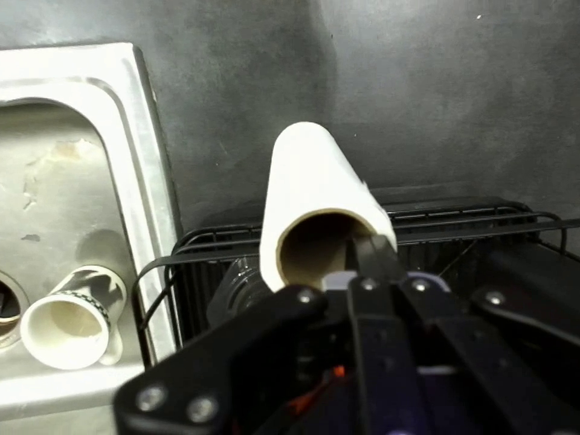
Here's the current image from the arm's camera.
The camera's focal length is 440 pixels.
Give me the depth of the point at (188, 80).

About 343 mm.

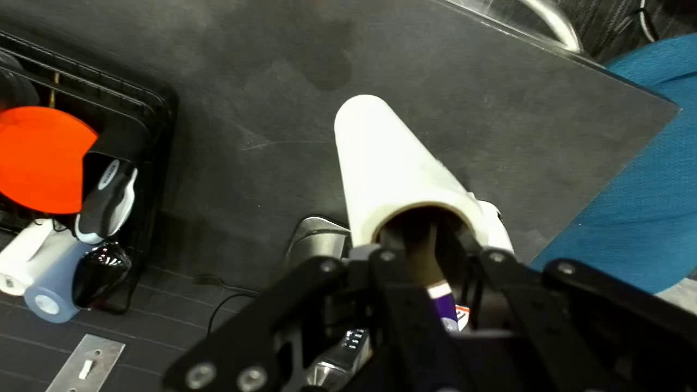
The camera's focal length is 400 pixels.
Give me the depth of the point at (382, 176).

About 169 mm.

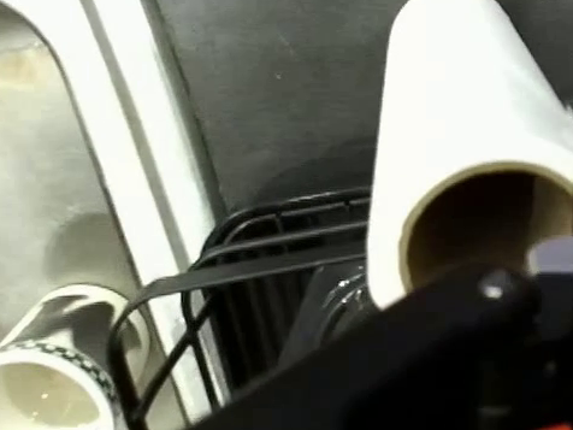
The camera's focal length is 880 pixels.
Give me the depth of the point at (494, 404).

About 122 mm.

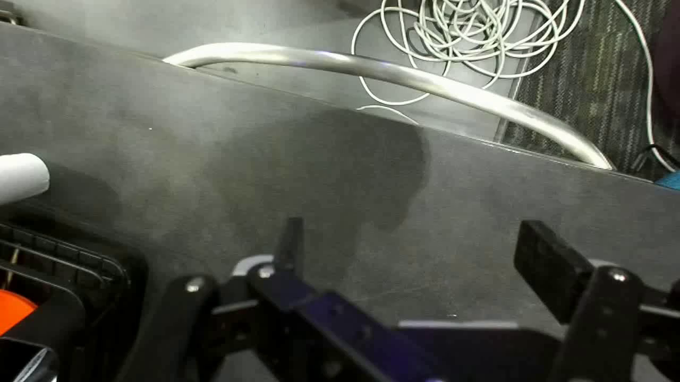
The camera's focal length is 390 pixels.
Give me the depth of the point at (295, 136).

About 402 mm.

